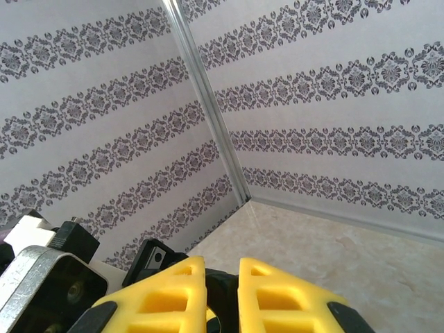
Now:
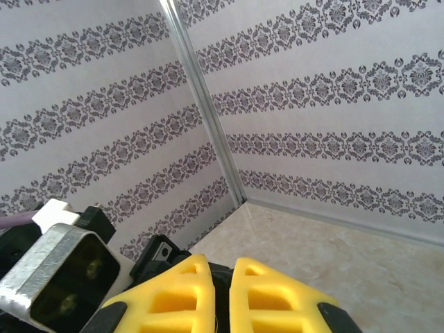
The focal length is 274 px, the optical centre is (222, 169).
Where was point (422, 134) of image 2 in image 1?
[433, 128]
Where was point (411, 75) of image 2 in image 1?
[422, 66]
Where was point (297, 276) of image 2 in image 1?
[303, 276]
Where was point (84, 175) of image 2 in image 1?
[85, 173]
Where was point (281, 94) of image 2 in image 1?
[285, 89]
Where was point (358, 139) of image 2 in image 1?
[365, 134]
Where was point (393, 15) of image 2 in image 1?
[403, 2]
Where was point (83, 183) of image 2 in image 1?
[84, 181]
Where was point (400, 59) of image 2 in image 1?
[411, 49]
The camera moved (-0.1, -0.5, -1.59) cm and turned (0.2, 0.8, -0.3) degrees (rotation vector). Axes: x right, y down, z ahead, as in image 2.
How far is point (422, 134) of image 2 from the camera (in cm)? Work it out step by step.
Same point in image 1: (433, 128)
Lens distortion: small
Corrected for the turn = (433, 128) rotated by (-0.2, -0.8, 0.3) degrees = (427, 130)
Shift in x = 427 − 422 = 5 px, too small to triangulate
Depth ≈ 48.9 cm
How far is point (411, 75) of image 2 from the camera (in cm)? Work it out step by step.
Same point in image 1: (422, 66)
Lens distortion: small
Corrected for the turn = (422, 66) rotated by (-0.2, -0.8, 0.3) degrees = (416, 69)
Shift in y = 69 − 75 = -6 px, too small to triangulate
Depth ≈ 45.7 cm
